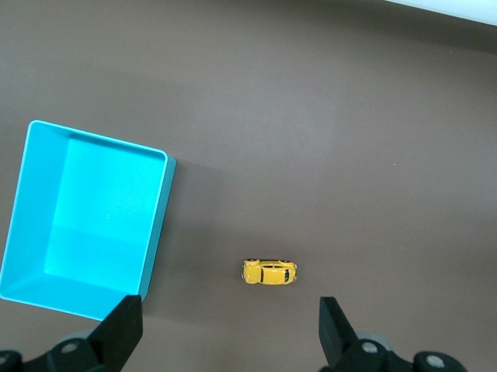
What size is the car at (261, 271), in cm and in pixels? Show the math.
Actual size ≈ 10.7 cm
Opposite edges: (241, 271), (296, 273)
Size in the image = sqrt((296 - 241)^2 + (273 - 271)^2) = 55 px
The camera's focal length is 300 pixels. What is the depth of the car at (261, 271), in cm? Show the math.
Distance = focal length * actual size / size in the image = 300 * 10.7 / 55 = 58.4 cm
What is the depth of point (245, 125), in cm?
58.9
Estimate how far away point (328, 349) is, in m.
0.13
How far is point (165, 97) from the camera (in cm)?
58.3
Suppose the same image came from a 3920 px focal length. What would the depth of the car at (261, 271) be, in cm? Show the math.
Distance = focal length * actual size / size in the image = 3920 * 10.7 / 55 = 762.6 cm
